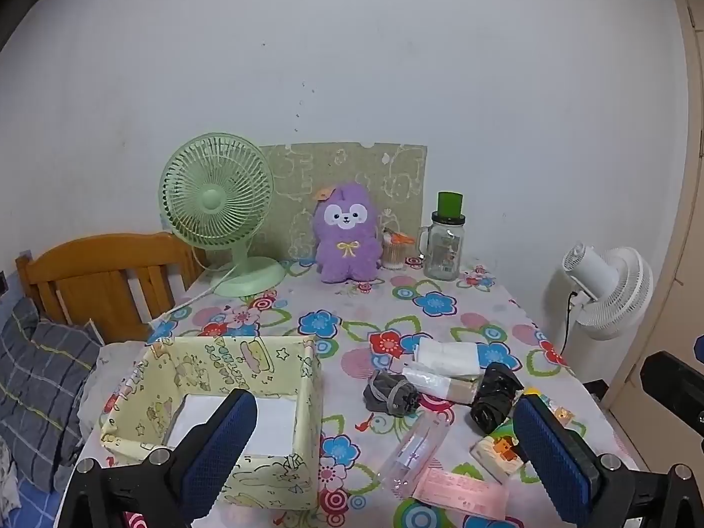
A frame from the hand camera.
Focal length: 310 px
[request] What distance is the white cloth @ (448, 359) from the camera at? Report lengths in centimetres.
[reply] 40.0 centimetres.
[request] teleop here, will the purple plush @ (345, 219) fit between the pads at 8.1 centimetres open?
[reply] No.
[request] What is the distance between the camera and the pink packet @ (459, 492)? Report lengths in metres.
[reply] 0.251 metres.
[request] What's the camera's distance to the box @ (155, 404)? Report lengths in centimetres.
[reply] 25.9 centimetres.
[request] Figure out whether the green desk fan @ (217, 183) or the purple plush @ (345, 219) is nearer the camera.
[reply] The green desk fan.
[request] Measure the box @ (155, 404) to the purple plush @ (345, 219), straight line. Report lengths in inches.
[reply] 19.5 inches.
